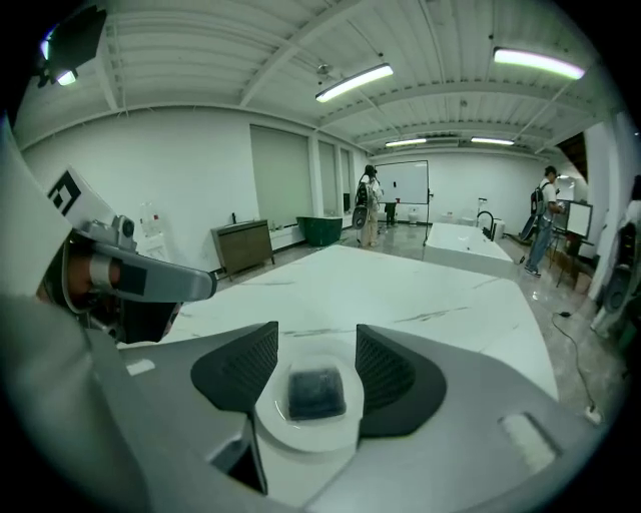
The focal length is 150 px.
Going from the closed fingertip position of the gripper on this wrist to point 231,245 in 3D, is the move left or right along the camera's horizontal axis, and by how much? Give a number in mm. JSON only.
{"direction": "left", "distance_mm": 1220}

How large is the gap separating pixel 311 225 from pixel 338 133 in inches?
109.66

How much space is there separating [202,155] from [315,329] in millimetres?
2825

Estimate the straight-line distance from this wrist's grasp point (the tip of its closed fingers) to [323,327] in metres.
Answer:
0.166

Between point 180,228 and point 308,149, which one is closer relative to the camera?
point 180,228

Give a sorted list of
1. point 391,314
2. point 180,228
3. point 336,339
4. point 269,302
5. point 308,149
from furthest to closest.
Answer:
point 308,149
point 180,228
point 269,302
point 391,314
point 336,339

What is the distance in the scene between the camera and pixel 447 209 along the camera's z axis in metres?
3.858

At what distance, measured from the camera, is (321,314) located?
0.284m

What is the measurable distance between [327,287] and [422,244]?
3.234 metres

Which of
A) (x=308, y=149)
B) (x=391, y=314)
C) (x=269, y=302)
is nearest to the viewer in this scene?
(x=391, y=314)

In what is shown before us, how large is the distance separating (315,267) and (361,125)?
14.538ft

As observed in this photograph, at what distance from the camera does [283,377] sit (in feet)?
0.531

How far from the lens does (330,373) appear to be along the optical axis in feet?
0.540

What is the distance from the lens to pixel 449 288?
0.302 m

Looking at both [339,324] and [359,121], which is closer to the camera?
[339,324]

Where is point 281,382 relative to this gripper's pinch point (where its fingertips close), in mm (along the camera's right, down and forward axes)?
(-41, 114, 48)

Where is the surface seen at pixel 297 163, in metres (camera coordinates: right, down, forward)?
(-0.502, -2.033, 3.196)

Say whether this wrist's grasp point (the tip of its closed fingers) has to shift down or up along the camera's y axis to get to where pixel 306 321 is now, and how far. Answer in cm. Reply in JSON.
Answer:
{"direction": "down", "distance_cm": 7.7}

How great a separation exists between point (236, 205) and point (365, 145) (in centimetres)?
460.8

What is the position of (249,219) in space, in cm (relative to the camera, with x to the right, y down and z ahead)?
(-124.1, -56.5, 252.2)

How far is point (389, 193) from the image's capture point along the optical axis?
10.392ft

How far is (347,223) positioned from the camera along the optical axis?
4.629 meters

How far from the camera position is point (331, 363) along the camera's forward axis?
0.180 meters

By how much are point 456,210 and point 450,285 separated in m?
5.325

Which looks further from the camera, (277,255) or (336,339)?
(277,255)

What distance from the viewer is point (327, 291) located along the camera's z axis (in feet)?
1.175

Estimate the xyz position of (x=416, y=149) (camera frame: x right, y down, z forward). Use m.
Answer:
(3.081, -3.257, 3.807)
